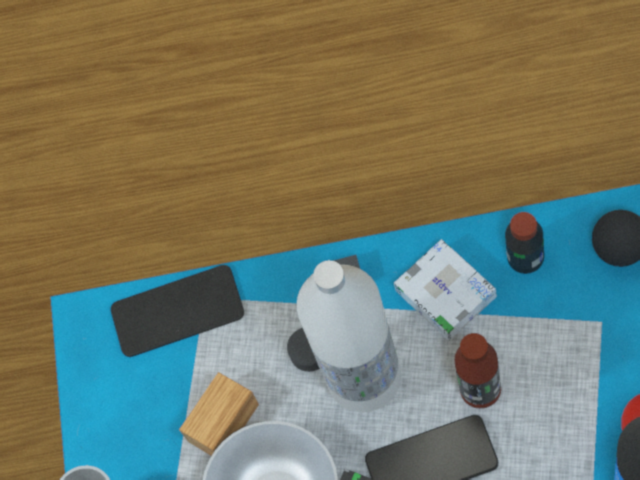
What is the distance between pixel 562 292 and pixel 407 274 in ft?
0.600

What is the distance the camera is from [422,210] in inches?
113.66

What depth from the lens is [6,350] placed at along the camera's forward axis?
288.9 centimetres

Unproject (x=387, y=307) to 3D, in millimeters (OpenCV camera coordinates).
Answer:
(80, 80, 1973)

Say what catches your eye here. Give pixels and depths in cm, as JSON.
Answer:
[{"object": "ball", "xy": [617, 238], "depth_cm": 190.0}, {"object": "bottle", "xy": [477, 371], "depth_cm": 180.5}]

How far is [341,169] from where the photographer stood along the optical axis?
294.1 centimetres

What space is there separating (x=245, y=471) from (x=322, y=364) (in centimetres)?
18.5

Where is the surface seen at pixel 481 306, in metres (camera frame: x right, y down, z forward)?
(0.189, 0.078, 1.943)

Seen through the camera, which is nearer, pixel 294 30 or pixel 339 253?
pixel 339 253

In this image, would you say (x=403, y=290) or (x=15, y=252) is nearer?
(x=403, y=290)

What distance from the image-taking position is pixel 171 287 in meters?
2.014

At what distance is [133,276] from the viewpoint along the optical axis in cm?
291.3

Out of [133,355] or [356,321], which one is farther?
[133,355]

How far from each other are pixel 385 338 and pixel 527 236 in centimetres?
22.1

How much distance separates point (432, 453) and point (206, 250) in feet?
3.617

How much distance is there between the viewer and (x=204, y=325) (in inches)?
78.25

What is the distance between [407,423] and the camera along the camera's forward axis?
1.912 meters

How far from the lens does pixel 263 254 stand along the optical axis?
2.895 metres
